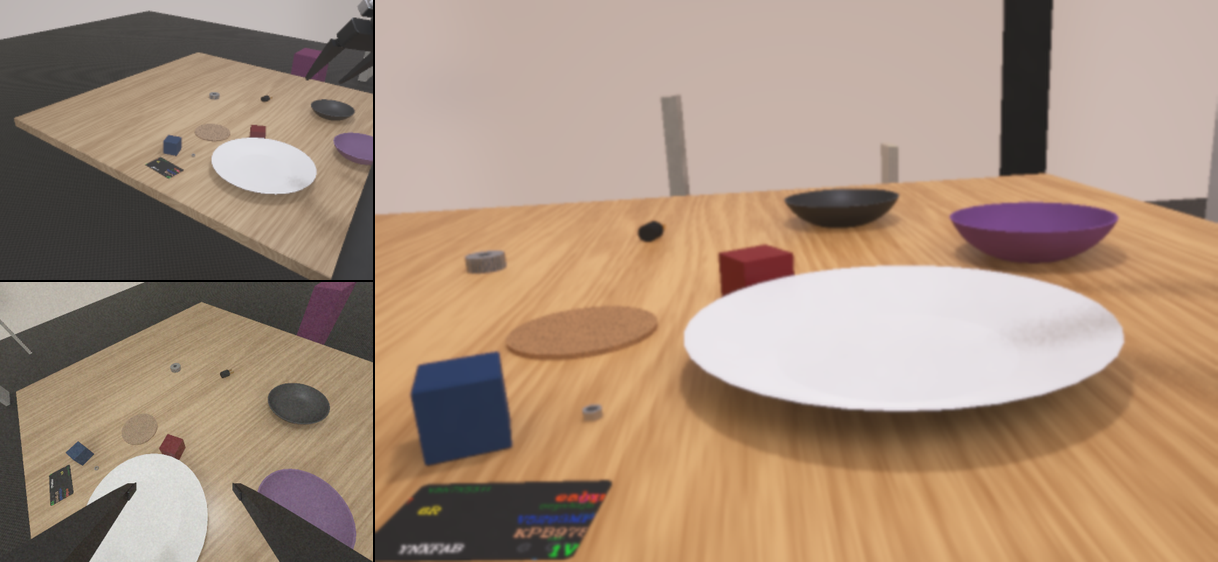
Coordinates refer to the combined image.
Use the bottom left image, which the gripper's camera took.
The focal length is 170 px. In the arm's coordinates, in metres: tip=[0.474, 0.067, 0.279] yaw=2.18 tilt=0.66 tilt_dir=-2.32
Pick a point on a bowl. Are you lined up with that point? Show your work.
Bowl: at (311, 502)
Spot straight below the gripper: (202, 518)
Offset right in the picture ≈ 0.204 m
Offset up in the picture ≈ 0.025 m
Picture right, in the arm's axes = (cos(yaw), sin(yaw)) = (cos(2.18), sin(2.18)) = (-0.572, 0.820)
Picture up, in the arm's axes = (-sin(yaw), cos(yaw)) = (-0.820, -0.572)
Move = offset right × picture right + offset up × picture up = 0.204 × (-0.572, 0.820) + 0.025 × (-0.820, -0.572) = (-0.137, 0.153) m
New position = tip + move = (0.474, 0.067) + (-0.137, 0.153) = (0.337, 0.220) m
Distance to move = √((-0.137)² + 0.153²) = 0.205 m
Lined up (within 0.02 m)? 0.205 ≥ 0.02, so no
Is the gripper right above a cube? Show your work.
Cube: at (173, 447)
Spot straight below the gripper: (202, 518)
Offset right in the picture ≈ -0.057 m
Offset up in the picture ≈ 0.141 m
Picture right, in the arm's axes = (cos(yaw), sin(yaw)) = (cos(2.18), sin(2.18)) = (-0.572, 0.820)
Picture up, in the arm's axes = (-sin(yaw), cos(yaw)) = (-0.820, -0.572)
Move = offset right × picture right + offset up × picture up = -0.057 × (-0.572, 0.820) + 0.141 × (-0.820, -0.572) = (-0.083, -0.127) m
New position = tip + move = (0.474, 0.067) + (-0.083, -0.127) = (0.391, -0.060) m
Distance to move = √((-0.083)² + (-0.127)²) = 0.152 m
Lined up (within 0.02 m)? 0.152 ≥ 0.02, so no
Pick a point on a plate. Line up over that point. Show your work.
Plate: at (154, 512)
Spot straight below the gripper: (202, 518)
Offset right in the picture ≈ -0.097 m
Offset up in the picture ≈ 0.014 m
Picture right, in the arm's axes = (cos(yaw), sin(yaw)) = (cos(2.18), sin(2.18)) = (-0.572, 0.820)
Picture up, in the arm's axes = (-sin(yaw), cos(yaw)) = (-0.820, -0.572)
Move = offset right × picture right + offset up × picture up = -0.097 × (-0.572, 0.820) + 0.014 × (-0.820, -0.572) = (0.044, -0.088) m
New position = tip + move = (0.474, 0.067) + (0.044, -0.088) = (0.518, -0.021) m
Distance to move = √(0.044² + (-0.088)²) = 0.098 m
Lined up before the move (within 0.02 m)? 0.098 ≥ 0.02, so no
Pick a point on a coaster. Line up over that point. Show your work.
Coaster: at (139, 429)
Spot straight below the gripper: (202, 518)
Offset right in the picture ≈ -0.165 m
Offset up in the picture ≈ 0.223 m
Picture right, in the arm's axes = (cos(yaw), sin(yaw)) = (cos(2.18), sin(2.18)) = (-0.572, 0.820)
Picture up, in the arm's axes = (-sin(yaw), cos(yaw)) = (-0.820, -0.572)
Move = offset right × picture right + offset up × picture up = -0.165 × (-0.572, 0.820) + 0.223 × (-0.820, -0.572) = (-0.088, -0.263) m
New position = tip + move = (0.474, 0.067) + (-0.088, -0.263) = (0.386, -0.196) m
Distance to move = √((-0.088)² + (-0.263)²) = 0.277 m
Lined up before the move (within 0.02 m)? 0.277 ≥ 0.02, so no
